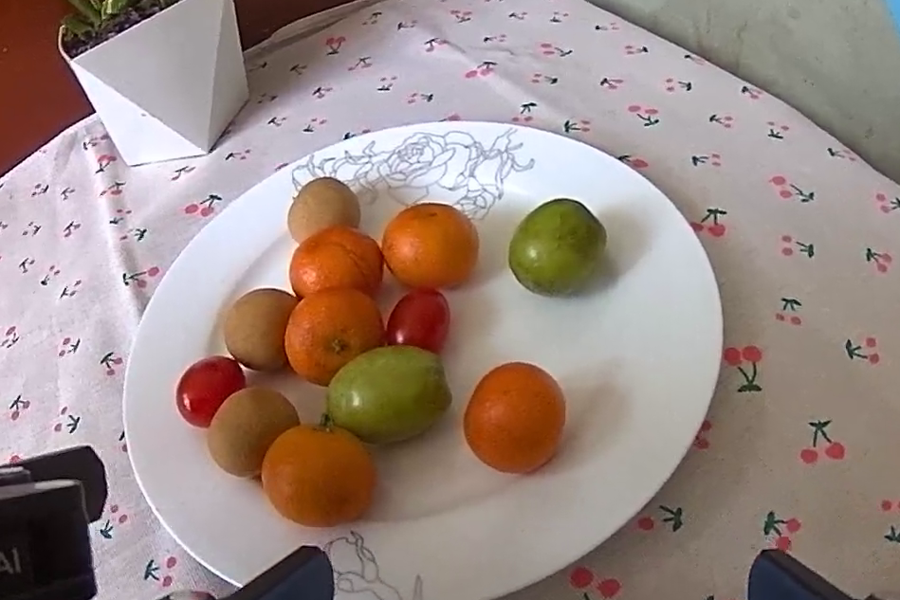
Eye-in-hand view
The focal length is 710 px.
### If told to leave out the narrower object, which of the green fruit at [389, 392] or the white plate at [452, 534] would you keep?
The white plate

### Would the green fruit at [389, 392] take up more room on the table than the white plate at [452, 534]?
No

